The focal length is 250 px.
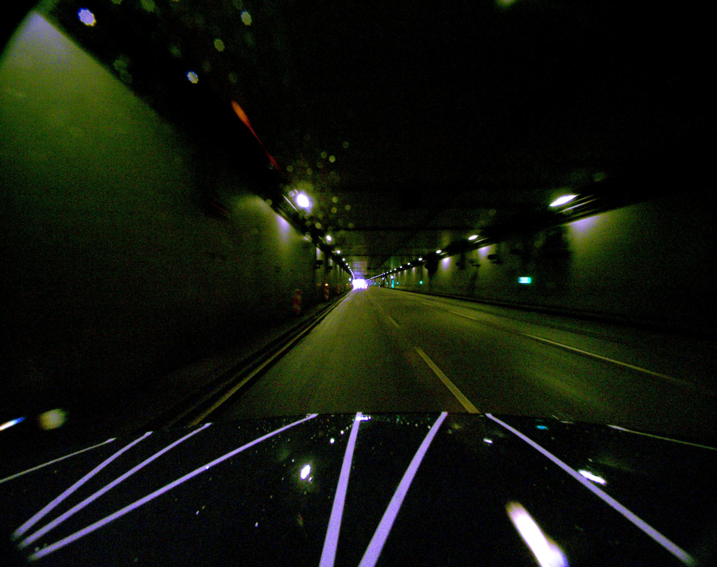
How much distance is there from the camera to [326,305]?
1751 cm

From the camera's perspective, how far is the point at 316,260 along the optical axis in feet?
58.2

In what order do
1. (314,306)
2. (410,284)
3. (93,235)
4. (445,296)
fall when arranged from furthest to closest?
(410,284)
(445,296)
(314,306)
(93,235)

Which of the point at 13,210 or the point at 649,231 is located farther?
the point at 649,231

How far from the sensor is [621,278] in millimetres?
8996

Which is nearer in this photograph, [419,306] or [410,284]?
[419,306]

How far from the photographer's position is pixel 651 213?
8.04 m

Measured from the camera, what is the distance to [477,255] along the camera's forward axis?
20.2 m

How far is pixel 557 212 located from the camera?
11.7 meters

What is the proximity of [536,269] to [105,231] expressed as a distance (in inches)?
638

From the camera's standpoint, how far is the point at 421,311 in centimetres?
1361

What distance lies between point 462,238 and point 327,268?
1198cm

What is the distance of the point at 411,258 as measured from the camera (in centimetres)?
3826

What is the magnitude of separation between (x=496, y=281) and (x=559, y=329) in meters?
9.94

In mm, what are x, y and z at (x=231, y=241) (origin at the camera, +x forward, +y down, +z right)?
(6188, -1090, -3162)

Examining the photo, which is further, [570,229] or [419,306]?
[419,306]

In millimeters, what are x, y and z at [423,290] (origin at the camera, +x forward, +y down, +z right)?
(37971, 615, 9572)

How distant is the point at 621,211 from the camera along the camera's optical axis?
8.96 m

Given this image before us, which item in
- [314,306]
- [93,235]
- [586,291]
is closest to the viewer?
[93,235]

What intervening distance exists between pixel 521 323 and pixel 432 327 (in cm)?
332

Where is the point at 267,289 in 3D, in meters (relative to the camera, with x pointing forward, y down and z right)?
(8.57, 0.12, -3.14)

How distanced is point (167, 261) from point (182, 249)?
0.44 meters

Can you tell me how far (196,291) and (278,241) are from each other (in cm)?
513
